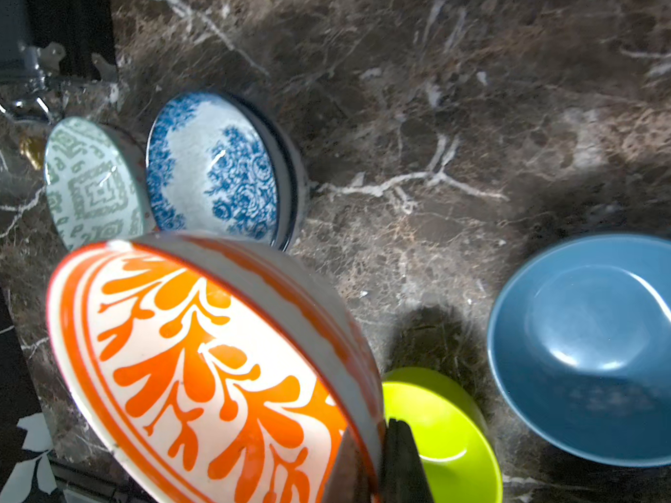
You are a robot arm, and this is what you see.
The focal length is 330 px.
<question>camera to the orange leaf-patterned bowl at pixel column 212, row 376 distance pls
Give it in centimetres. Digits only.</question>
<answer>14.8</answer>
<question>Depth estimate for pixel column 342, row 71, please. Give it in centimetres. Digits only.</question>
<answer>23.3</answer>
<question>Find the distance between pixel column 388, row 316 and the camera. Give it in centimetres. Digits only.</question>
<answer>25.7</answer>
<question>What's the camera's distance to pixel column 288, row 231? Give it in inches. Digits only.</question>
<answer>8.4</answer>
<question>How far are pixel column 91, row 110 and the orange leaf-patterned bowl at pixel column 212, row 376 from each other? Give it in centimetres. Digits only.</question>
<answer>36.1</answer>
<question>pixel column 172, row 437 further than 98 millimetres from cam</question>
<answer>Yes</answer>
